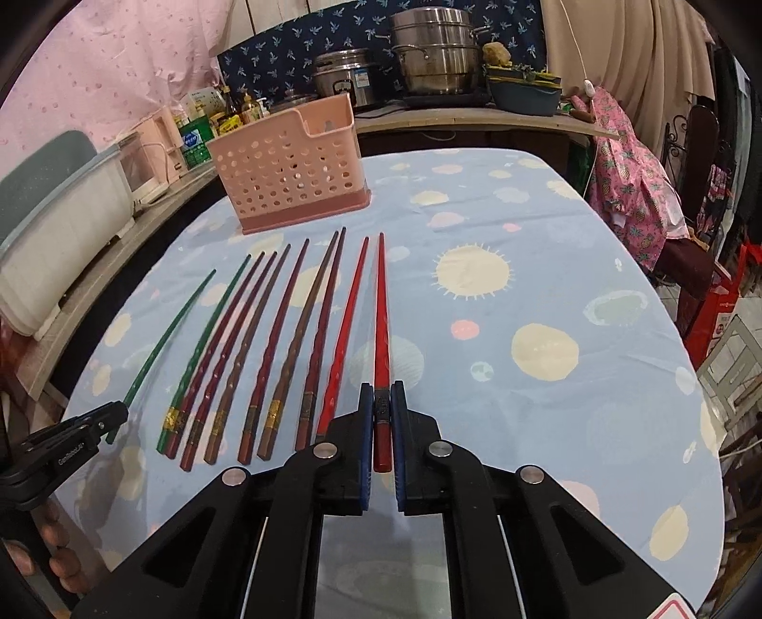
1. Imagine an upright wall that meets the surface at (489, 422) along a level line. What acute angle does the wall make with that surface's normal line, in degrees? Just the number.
0
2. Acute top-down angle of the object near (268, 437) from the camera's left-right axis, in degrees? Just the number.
70
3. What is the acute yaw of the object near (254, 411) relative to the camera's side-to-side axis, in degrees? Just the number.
69
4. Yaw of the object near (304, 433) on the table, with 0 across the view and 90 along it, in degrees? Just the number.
78
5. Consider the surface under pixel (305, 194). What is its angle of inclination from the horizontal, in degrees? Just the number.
85
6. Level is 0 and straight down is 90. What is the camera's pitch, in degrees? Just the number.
44
